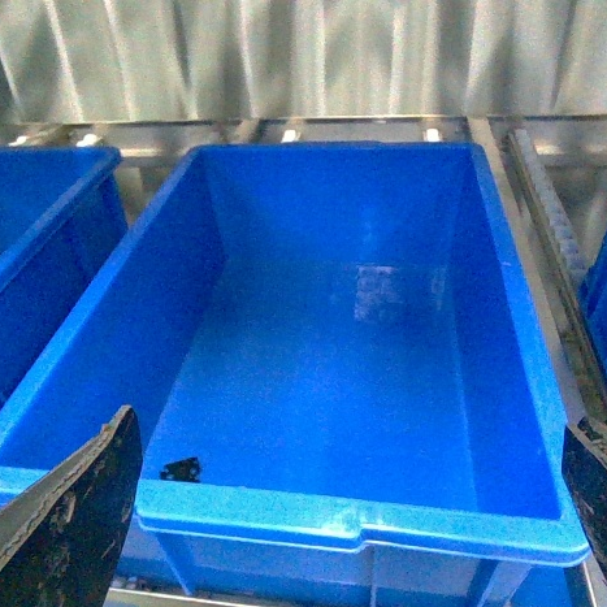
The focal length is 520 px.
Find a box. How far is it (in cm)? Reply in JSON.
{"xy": [281, 506], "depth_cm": 26.9}
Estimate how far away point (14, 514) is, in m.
0.071
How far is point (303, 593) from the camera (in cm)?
36.5
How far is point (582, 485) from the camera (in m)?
0.093
